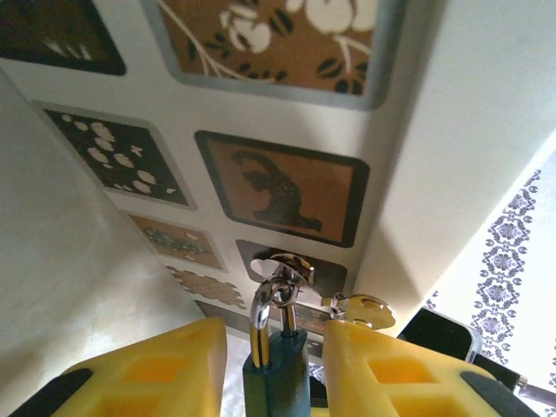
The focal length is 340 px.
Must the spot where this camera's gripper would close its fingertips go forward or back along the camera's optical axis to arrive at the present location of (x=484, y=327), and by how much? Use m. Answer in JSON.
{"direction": "forward", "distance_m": 0.527}

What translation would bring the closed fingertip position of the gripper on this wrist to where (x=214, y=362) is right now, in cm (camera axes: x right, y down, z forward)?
(-1.4, 0.0, -1.8)

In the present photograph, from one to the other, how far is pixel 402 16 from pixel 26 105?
68mm

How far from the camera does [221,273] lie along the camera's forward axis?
111 mm

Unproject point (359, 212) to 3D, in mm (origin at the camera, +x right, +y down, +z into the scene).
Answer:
(16, 0, 63)

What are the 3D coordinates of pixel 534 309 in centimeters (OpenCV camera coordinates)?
(47.4, 17.8, 61.0)

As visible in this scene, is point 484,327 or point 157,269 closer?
point 157,269

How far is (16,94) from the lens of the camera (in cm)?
6.2

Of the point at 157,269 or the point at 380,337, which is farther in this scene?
the point at 157,269

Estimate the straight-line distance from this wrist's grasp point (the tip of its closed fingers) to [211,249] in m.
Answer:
0.030

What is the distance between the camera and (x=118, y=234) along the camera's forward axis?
101 mm

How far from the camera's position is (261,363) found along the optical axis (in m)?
0.083

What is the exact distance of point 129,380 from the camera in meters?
0.062

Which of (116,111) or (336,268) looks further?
(336,268)

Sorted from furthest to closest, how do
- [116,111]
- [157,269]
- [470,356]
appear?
1. [470,356]
2. [157,269]
3. [116,111]

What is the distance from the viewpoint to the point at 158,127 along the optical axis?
0.200ft

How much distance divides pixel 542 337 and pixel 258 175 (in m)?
0.758

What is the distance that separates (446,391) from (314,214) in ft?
0.127

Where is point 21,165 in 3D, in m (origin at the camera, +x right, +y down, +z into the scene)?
(-0.050, -0.009, 0.068)

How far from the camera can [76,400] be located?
0.055 metres

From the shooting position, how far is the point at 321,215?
2.65 inches

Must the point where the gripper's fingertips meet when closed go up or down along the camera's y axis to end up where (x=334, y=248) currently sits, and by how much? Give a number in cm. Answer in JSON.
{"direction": "up", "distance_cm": 2.6}

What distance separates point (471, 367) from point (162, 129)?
74mm

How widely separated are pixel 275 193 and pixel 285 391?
0.169 feet

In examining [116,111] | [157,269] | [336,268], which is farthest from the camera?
[157,269]

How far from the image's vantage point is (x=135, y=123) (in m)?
0.062

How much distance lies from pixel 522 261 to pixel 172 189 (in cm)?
74.3
